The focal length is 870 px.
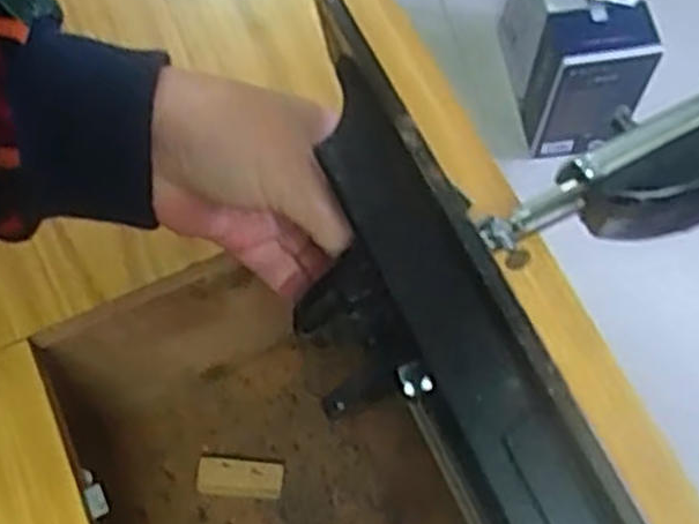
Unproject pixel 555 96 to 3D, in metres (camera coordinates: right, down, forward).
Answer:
(0.263, -0.213, 1.115)

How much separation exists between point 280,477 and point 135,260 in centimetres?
21.6

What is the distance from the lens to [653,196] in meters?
0.322

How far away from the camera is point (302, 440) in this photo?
61.7 cm

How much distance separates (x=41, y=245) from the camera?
449 mm

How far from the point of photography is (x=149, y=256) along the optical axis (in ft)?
1.461

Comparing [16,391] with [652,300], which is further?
[652,300]

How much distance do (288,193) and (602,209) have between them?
0.123 metres

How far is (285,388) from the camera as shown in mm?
631

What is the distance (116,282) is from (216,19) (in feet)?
0.577

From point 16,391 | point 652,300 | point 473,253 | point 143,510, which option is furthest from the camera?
point 652,300

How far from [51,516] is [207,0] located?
301 millimetres

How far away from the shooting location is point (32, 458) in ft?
1.339

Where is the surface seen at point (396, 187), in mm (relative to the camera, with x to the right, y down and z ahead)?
(15, -23, 271)

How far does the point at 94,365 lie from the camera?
19.90 inches

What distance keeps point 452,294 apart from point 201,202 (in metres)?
0.120

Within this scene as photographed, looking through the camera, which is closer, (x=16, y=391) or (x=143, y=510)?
(x=16, y=391)

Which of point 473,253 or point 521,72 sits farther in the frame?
point 521,72

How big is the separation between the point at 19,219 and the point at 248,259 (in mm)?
97

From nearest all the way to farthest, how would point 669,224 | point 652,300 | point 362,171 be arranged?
point 362,171, point 669,224, point 652,300

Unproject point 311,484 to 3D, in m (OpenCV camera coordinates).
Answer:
(-0.027, 0.156, 0.608)

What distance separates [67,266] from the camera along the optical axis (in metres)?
0.445

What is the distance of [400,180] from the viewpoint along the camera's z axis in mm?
268
